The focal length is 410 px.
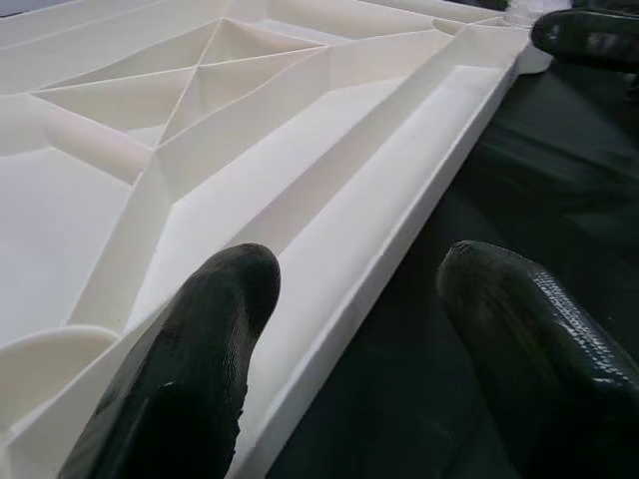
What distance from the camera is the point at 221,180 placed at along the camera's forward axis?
0.676 feet

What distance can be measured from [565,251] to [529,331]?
0.565ft

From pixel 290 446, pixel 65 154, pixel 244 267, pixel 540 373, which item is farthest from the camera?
pixel 65 154

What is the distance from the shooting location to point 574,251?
0.210 metres

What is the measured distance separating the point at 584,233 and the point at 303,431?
0.610ft

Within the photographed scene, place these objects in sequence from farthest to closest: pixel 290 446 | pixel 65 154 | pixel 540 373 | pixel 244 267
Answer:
pixel 65 154 > pixel 290 446 > pixel 244 267 > pixel 540 373

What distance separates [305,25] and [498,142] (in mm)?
178

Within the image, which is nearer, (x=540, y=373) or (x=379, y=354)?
(x=540, y=373)

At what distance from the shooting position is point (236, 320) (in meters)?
0.070

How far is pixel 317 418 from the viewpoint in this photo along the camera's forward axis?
0.448ft

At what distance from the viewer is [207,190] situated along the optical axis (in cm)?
20.0

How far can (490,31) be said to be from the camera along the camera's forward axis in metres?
0.278

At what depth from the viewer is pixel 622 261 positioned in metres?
0.205

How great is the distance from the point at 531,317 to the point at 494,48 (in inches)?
10.91

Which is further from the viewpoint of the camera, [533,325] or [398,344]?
[398,344]

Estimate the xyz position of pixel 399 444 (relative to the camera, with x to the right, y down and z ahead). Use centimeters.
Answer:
(2.6, 6.8, 13.3)

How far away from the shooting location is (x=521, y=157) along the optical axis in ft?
0.872

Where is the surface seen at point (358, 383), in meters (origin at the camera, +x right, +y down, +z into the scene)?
(0.014, 0.052, 0.145)

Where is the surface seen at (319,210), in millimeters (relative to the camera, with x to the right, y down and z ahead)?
(-1, -14, 187)

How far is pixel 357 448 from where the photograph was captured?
13.1cm

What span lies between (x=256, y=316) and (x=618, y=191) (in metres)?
0.254

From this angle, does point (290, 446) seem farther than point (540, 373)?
Yes

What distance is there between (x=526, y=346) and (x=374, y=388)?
0.088m
